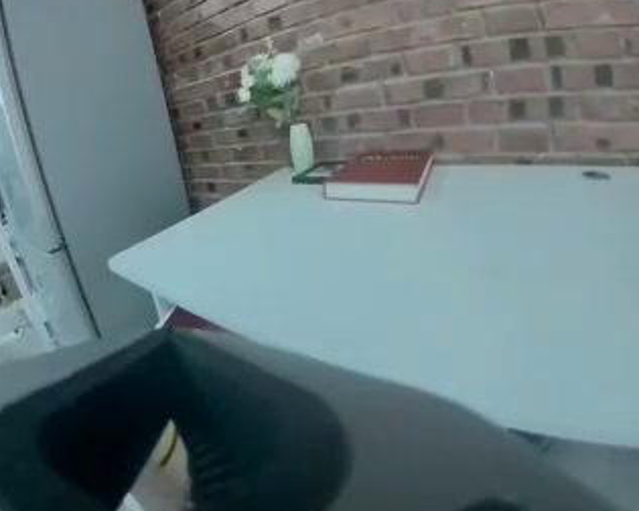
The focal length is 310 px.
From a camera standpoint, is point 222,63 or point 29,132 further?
point 222,63

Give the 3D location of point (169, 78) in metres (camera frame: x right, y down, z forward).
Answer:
(-0.470, -0.601, 0.832)

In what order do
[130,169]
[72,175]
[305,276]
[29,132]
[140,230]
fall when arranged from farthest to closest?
[140,230] > [130,169] > [72,175] > [29,132] > [305,276]

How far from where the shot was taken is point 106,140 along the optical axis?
64.9 centimetres

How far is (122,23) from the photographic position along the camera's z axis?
0.599 meters

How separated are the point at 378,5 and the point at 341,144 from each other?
1.120 ft

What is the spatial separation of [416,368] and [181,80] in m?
1.004

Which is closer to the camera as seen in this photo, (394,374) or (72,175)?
(394,374)

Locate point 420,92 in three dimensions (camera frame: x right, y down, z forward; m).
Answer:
(0.246, -0.340, 0.657)

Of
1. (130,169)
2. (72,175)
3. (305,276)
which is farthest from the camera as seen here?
(130,169)

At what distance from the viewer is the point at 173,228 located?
20.95 inches

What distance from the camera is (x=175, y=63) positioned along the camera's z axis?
799 mm

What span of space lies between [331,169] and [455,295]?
1.581 ft

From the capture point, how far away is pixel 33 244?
614 millimetres

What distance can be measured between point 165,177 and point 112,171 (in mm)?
204

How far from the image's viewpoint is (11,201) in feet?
1.911

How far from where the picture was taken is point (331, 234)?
1.553ft

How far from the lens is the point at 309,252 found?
433mm

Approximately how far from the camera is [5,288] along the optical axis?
97.6cm

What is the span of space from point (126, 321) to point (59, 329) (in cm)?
38.0

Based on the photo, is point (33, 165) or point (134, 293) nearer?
point (33, 165)

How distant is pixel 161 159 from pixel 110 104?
0.819 feet

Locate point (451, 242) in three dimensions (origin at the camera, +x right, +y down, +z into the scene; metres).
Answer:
(0.172, -0.013, 0.428)
